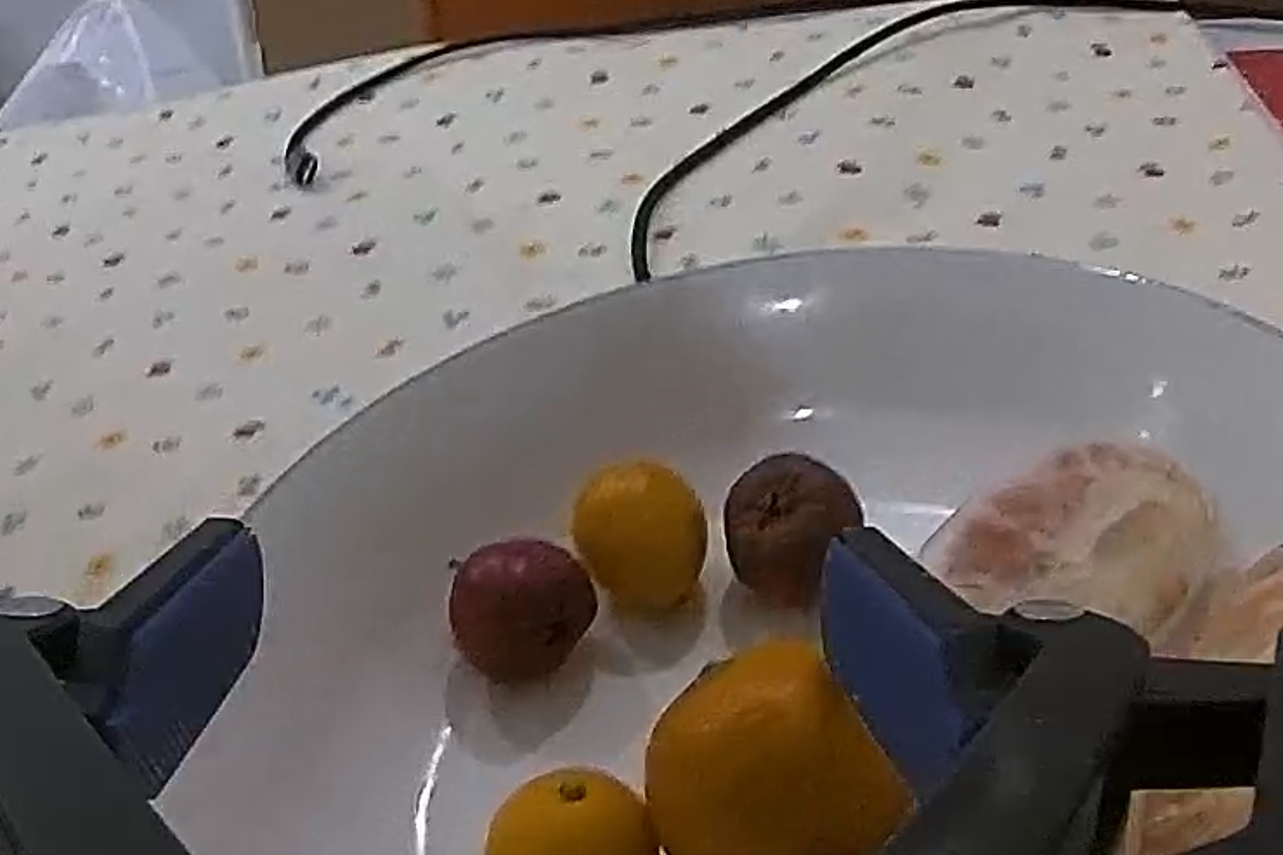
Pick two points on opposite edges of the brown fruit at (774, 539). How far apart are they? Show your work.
Physical span ~ 2.4 cm
Edges: (746, 583), (823, 464)
Apparent span = sqrt((823 - 746)**2 + (583 - 464)**2) = 142 px
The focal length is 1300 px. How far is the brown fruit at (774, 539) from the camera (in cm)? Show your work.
Depth = focal length * physical span / apparent span = 1300 * 2.4 / 142 = 22.0 cm
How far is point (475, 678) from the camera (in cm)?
21.5
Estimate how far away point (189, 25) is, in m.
1.801
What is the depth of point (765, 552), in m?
0.212
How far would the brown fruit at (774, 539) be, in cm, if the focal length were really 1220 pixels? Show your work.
Depth = focal length * physical span / apparent span = 1220 * 2.4 / 142 = 20.6 cm
